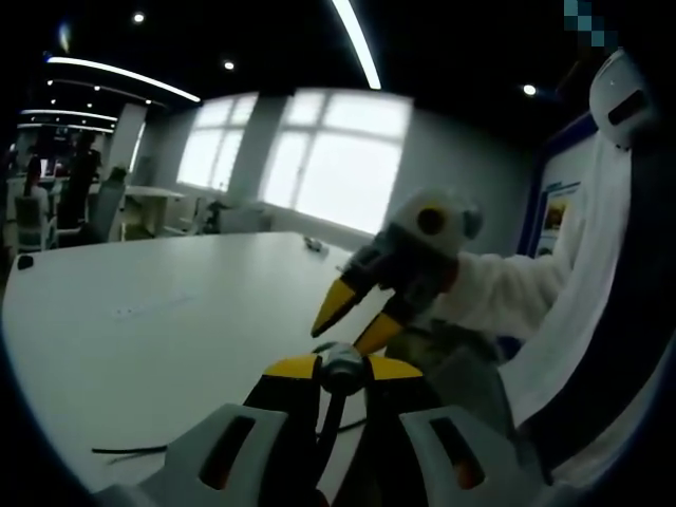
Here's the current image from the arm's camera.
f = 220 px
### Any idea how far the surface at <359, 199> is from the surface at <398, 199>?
0.44 meters

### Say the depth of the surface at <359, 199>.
2.42 meters

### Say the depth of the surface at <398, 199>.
2.24 meters

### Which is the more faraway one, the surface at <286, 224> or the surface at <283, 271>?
The surface at <286, 224>

